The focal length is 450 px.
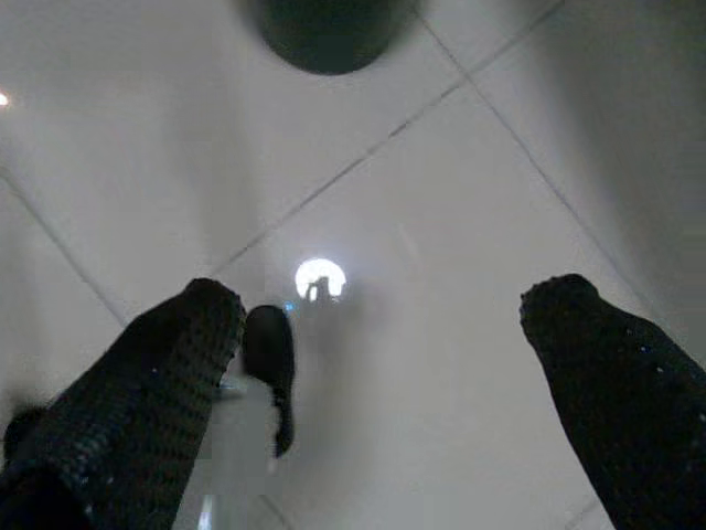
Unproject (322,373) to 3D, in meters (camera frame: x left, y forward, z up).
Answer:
(0.034, 0.582, -0.154)

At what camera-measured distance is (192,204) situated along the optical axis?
1.896 feet

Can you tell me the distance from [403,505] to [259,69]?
0.604 metres

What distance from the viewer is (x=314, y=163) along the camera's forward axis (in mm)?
596

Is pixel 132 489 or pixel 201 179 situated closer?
pixel 132 489

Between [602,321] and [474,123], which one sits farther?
[474,123]

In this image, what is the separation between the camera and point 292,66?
23.59 inches

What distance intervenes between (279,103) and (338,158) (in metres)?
0.107

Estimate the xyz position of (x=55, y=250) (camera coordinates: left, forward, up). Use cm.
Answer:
(37.3, 56.6, 0.8)

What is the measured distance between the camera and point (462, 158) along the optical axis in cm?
60.4

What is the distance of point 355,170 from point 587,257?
33.8cm

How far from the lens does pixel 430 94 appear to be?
0.608m

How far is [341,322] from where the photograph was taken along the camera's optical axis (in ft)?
1.919

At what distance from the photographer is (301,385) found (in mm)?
582

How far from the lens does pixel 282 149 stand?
1.950 ft

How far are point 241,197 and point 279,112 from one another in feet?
0.412

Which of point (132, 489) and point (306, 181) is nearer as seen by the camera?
point (132, 489)

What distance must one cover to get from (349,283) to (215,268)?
0.174m

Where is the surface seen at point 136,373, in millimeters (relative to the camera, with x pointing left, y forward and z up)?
(31, 64, -17)

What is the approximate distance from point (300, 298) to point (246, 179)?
172 millimetres

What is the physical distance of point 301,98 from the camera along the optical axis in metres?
0.598
